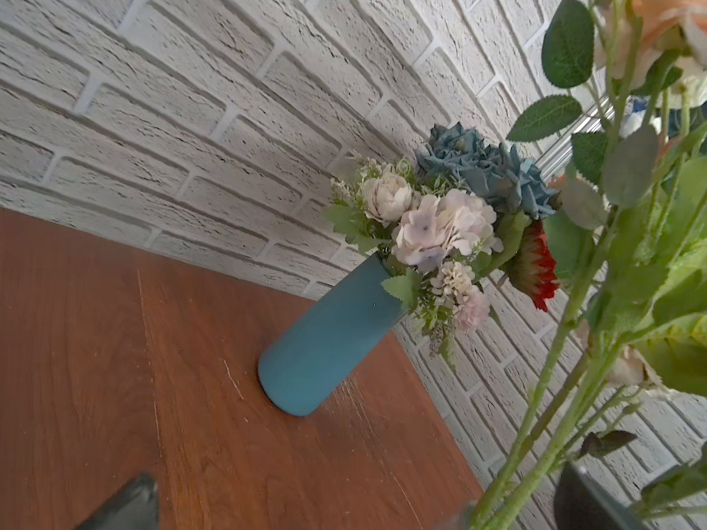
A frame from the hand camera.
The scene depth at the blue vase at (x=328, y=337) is 473 mm.
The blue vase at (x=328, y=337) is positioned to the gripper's left.
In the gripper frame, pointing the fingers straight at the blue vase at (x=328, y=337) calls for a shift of 31 mm to the left and 201 mm down.
